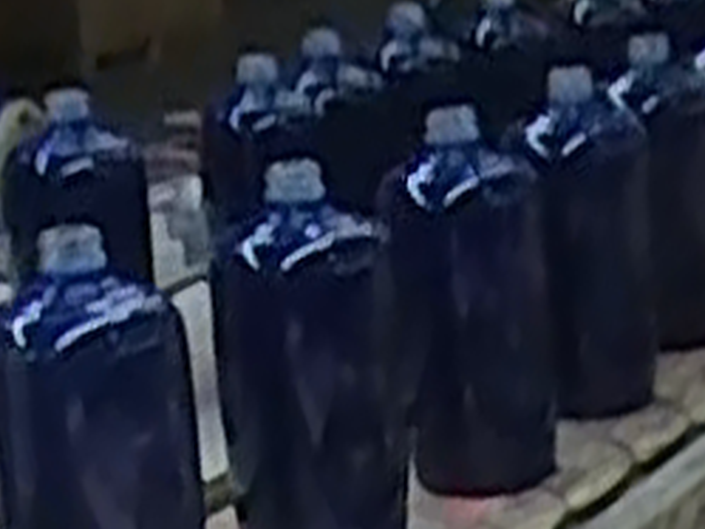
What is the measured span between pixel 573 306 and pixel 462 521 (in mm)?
152

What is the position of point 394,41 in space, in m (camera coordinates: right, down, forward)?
(0.034, -0.177, 1.689)

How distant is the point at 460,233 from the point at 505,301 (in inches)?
1.98

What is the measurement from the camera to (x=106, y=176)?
125.6 centimetres

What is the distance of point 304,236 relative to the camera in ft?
3.122

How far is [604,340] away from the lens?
1148mm

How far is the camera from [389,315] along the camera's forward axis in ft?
3.415

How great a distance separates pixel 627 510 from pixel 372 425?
0.131 meters

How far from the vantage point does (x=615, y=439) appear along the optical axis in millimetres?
1131

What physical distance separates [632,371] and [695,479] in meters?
0.129

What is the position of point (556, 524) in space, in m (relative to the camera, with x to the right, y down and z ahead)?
(0.099, 0.127, 1.025)

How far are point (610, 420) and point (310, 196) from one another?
0.271 meters

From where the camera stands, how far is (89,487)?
2.792 feet

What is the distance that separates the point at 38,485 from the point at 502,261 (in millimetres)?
331

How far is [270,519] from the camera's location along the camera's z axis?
3.159 feet

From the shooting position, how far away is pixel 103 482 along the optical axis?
852 mm

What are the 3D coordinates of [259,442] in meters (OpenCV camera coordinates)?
(-0.042, 0.081, 0.959)

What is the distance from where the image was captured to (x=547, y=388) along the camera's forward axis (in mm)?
1117
